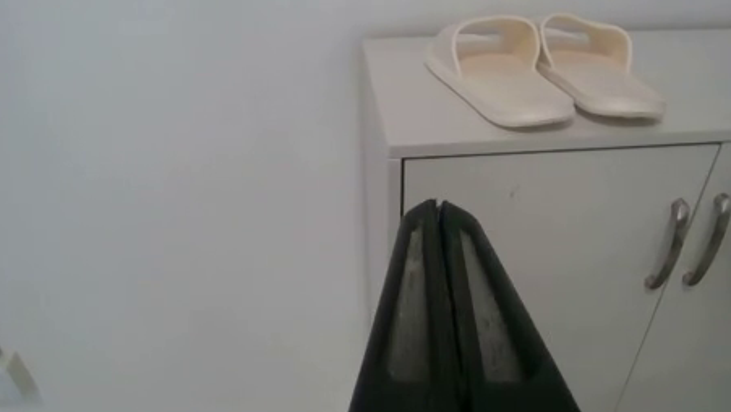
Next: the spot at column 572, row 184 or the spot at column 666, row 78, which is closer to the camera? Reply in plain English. I'd say the spot at column 572, row 184.
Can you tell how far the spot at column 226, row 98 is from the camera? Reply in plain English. Approximately 67.6 cm.
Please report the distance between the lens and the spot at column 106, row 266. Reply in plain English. It's roughly 78.2 cm from the lens.
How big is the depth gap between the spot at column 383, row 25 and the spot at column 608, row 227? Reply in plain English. Depth difference is 20.3 cm.
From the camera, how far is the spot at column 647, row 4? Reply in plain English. 67.1 cm, roughly.
